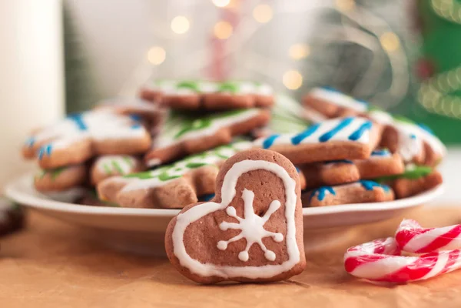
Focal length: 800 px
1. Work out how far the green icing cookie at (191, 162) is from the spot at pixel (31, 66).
23.5 centimetres
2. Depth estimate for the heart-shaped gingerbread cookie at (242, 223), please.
36.7 centimetres
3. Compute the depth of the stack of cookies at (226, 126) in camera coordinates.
47.4 centimetres
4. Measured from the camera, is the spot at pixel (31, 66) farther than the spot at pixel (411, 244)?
yes
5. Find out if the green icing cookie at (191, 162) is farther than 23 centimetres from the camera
yes
